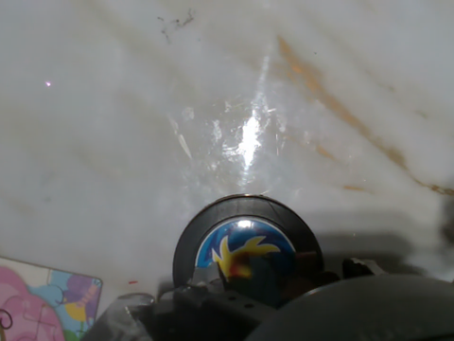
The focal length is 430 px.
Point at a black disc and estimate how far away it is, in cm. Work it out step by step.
Pixel: (245, 224)
Edge pixels: (178, 244), (309, 229)
Size in the image = √((309 - 178)² + (244 - 229)²) = 132 px
Physical size ≈ 6.3 cm
Depth = focal length · physical size / size in the image = 430 · 6.3 / 132 = 20.5 cm
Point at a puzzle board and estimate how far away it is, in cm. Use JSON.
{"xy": [40, 301], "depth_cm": 24.0}
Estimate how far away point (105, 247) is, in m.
0.240
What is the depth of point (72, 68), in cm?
24.6
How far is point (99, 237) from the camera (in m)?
0.241
